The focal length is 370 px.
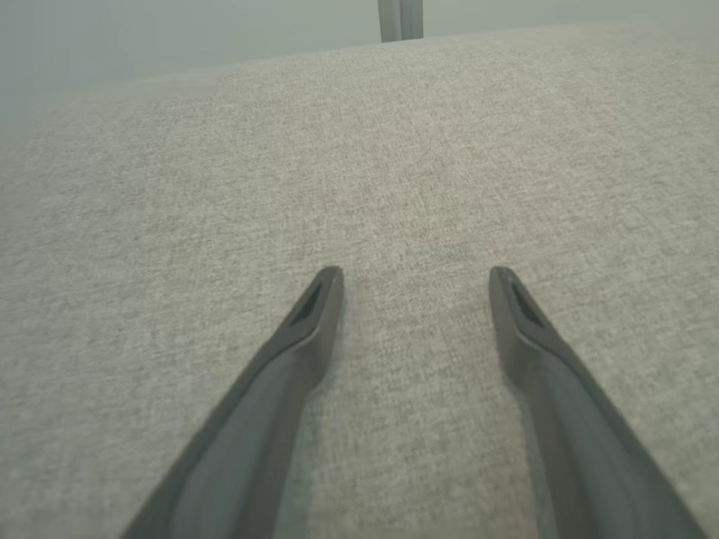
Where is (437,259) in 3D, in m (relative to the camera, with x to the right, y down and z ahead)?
(0.024, -0.003, 0.112)

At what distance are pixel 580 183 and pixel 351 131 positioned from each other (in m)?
0.100

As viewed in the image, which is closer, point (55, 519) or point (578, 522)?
point (578, 522)

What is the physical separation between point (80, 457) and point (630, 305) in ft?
0.473

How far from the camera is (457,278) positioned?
0.107m

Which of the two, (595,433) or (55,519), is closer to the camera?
(595,433)

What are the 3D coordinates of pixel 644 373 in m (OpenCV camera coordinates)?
(0.070, 0.026, 0.082)

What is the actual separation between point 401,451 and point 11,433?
9.8 cm

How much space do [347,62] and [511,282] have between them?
0.650 ft

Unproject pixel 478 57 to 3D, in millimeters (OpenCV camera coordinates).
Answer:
(74, -133, 215)

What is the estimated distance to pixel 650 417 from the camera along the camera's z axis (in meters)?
0.076

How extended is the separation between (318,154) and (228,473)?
12.5 centimetres

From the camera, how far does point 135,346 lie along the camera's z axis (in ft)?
0.356

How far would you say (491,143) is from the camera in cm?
14.7

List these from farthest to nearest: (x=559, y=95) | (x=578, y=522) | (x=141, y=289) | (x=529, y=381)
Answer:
(x=559, y=95) → (x=141, y=289) → (x=529, y=381) → (x=578, y=522)

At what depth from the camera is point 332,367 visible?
3.77 inches

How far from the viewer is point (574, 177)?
0.126 m

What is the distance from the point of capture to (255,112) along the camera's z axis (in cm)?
19.2

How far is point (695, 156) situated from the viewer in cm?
12.6

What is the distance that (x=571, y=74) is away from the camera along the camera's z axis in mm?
183

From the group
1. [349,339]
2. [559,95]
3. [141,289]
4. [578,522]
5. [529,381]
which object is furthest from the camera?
[559,95]

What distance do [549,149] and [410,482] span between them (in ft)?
0.431
